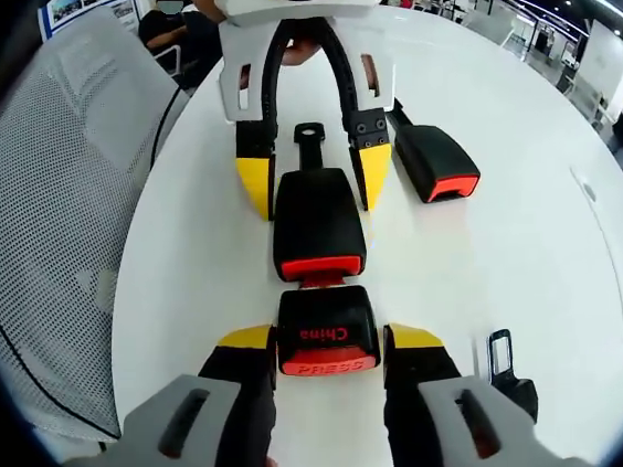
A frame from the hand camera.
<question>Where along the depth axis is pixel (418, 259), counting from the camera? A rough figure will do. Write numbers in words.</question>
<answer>Fourteen centimetres.</answer>
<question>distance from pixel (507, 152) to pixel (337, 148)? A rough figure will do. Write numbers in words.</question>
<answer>Twenty-one centimetres.</answer>
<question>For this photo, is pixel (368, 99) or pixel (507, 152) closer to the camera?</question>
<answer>Pixel (368, 99).</answer>
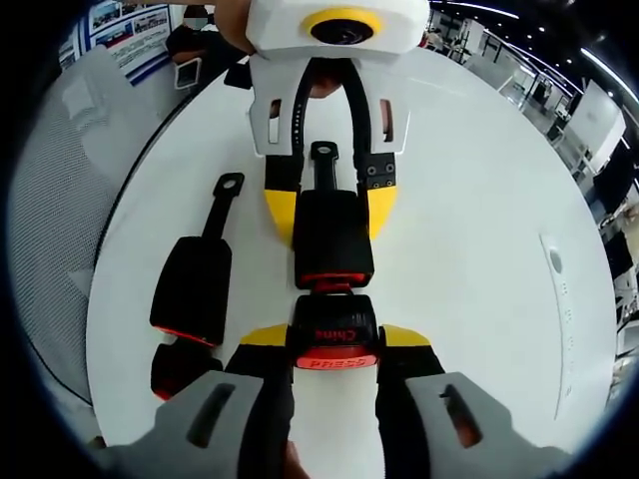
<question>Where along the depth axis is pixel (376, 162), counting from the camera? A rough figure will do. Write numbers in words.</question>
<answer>Twelve centimetres.</answer>
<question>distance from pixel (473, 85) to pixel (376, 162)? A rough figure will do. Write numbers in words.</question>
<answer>Eighty-three centimetres.</answer>
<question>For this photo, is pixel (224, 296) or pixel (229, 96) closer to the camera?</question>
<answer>Pixel (224, 296).</answer>
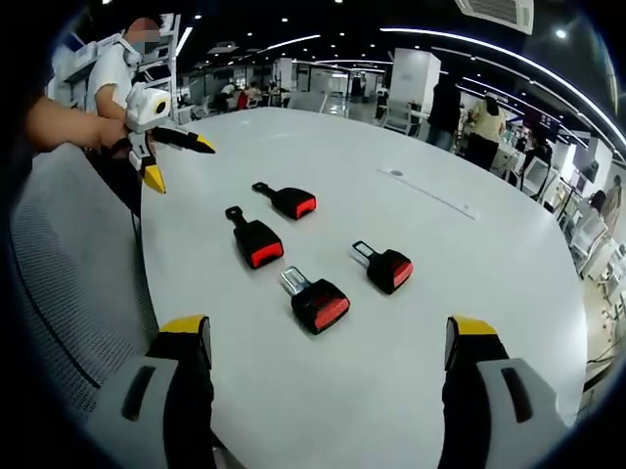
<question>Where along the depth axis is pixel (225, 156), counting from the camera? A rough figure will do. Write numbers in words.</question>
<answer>Fifty-eight centimetres.</answer>
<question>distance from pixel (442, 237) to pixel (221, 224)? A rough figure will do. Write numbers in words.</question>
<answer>Forty centimetres.</answer>
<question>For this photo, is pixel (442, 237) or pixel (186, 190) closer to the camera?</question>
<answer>Pixel (442, 237).</answer>
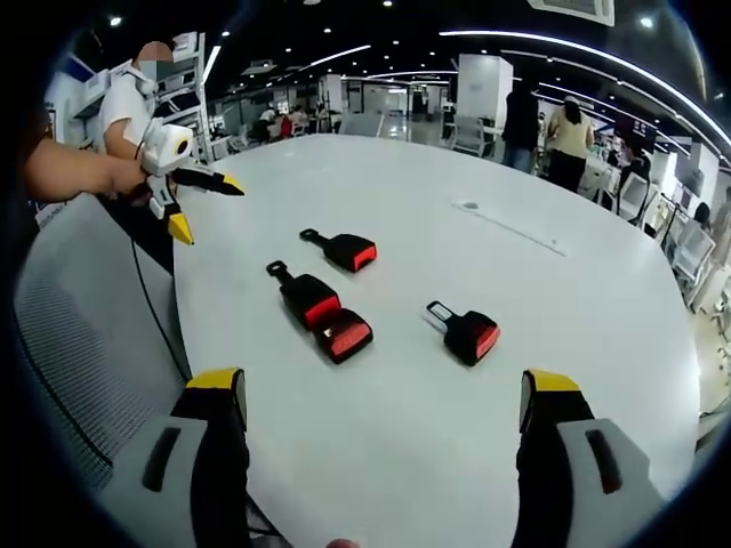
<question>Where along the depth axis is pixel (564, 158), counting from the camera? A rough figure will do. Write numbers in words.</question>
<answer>One hundred seventy-five centimetres.</answer>
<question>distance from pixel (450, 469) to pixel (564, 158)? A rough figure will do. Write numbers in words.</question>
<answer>Two hundred eighty-nine centimetres.</answer>
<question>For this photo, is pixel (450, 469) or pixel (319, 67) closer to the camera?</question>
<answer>Pixel (450, 469).</answer>
